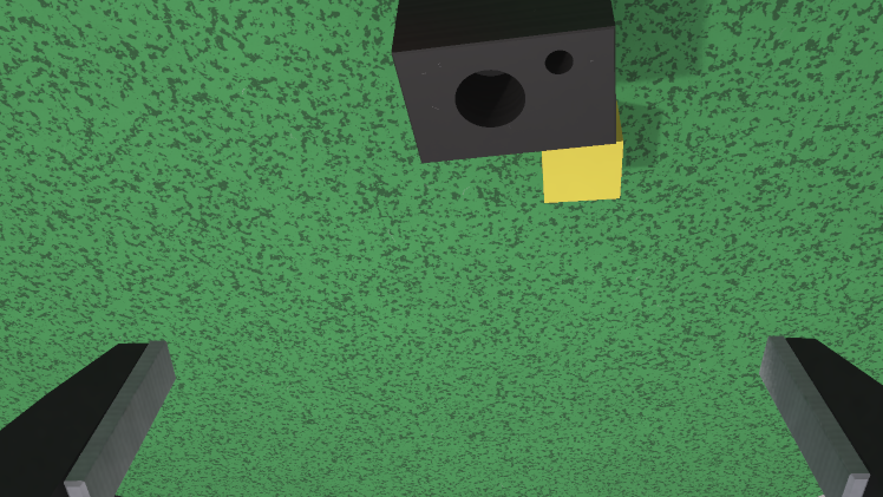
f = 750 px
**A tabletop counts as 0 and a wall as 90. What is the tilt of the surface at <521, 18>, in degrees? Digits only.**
90

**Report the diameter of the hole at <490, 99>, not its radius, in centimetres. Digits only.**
2.1

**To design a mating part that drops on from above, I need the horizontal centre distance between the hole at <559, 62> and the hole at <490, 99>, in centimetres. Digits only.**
2.3

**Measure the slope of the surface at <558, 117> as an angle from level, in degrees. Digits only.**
0

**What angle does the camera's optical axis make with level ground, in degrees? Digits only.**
41

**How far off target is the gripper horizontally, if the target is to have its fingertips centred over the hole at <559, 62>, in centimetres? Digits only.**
3.7

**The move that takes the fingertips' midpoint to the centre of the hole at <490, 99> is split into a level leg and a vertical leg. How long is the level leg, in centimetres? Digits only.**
4.3

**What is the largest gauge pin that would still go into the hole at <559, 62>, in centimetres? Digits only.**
0.8

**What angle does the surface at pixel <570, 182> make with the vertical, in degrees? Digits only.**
90

